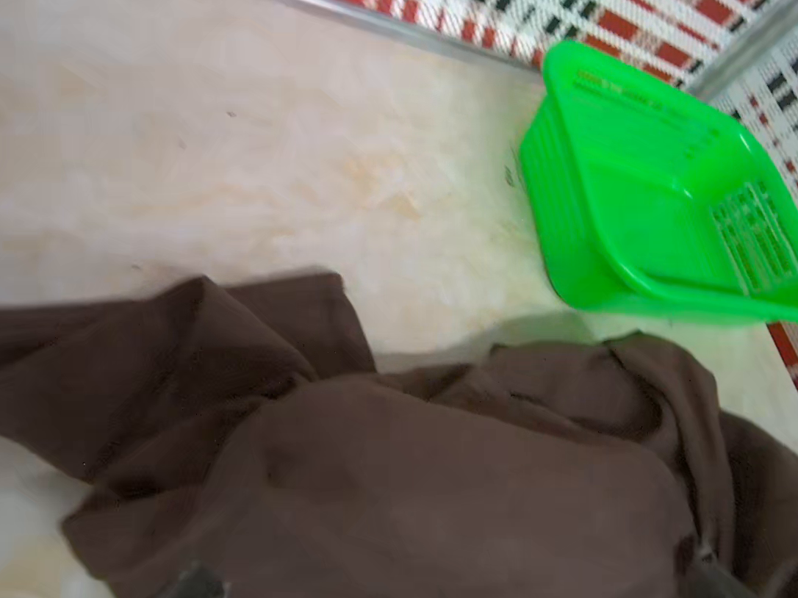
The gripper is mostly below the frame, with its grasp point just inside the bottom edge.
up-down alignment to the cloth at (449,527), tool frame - 10 cm down
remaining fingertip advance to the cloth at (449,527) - 11 cm
